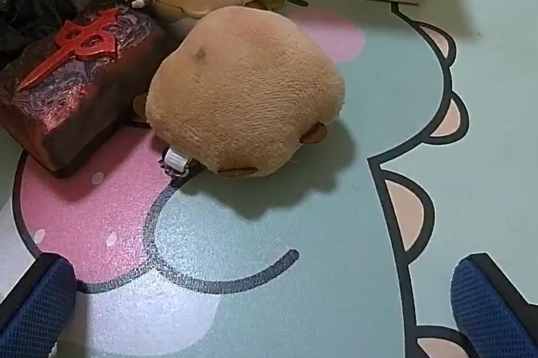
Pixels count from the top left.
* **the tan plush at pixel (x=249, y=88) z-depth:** 11.1 centimetres.
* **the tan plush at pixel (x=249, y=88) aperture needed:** 4.3 centimetres.
